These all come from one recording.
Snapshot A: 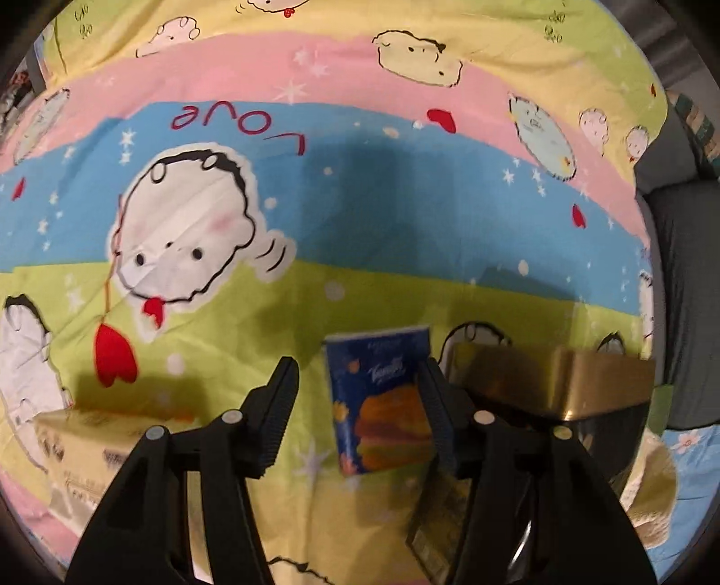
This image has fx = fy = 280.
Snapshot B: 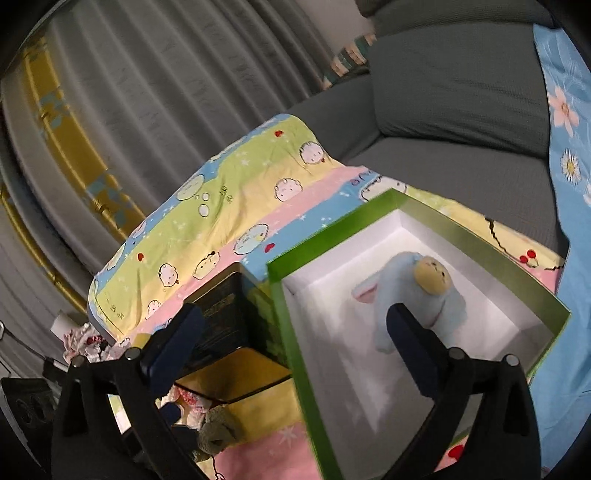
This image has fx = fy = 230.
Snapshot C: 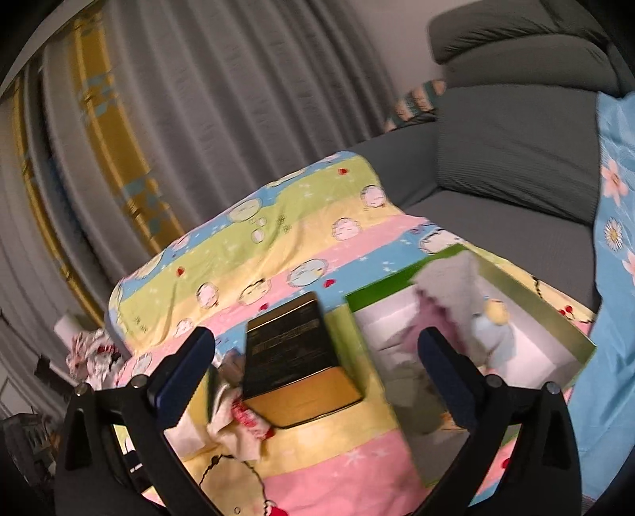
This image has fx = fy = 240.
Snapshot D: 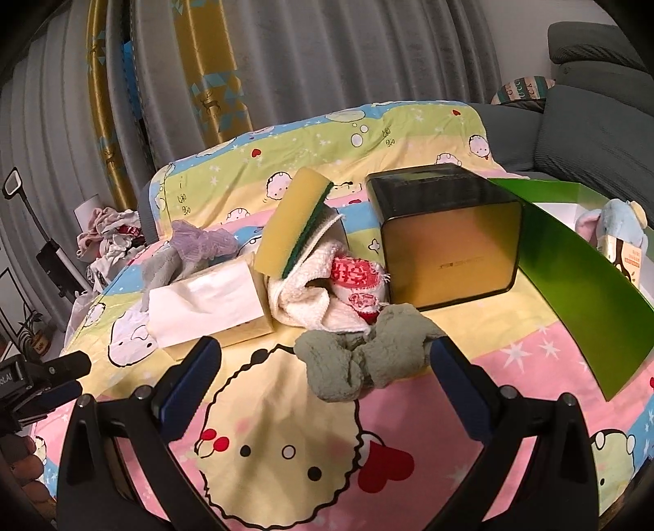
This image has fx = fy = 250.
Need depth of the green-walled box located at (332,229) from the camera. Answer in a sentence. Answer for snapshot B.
The distance between the lens and the green-walled box located at (332,229) is 293 millimetres.
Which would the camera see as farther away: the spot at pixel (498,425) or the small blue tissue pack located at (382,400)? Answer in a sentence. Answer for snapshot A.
Between the small blue tissue pack located at (382,400) and the spot at pixel (498,425), the one that lies farther from the camera is the small blue tissue pack located at (382,400).
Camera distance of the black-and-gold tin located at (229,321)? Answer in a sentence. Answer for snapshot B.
The distance from the camera to the black-and-gold tin located at (229,321) is 218 millimetres.
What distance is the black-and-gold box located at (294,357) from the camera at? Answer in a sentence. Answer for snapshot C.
The scene depth at the black-and-gold box located at (294,357) is 252 millimetres.
